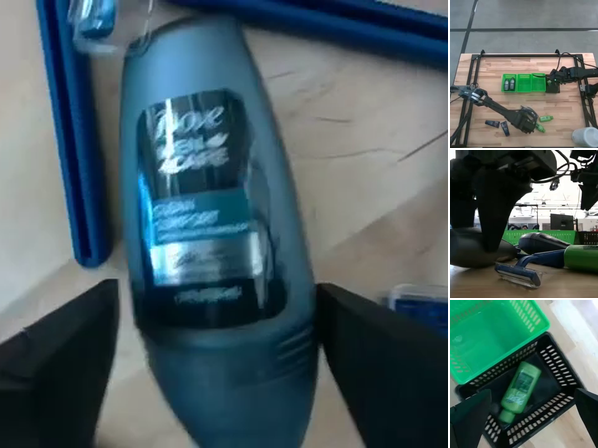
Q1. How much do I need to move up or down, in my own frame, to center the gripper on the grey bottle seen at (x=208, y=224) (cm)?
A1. 2.5 centimetres up

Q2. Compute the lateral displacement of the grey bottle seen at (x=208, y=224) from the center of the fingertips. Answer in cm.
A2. 0.4 centimetres to the left

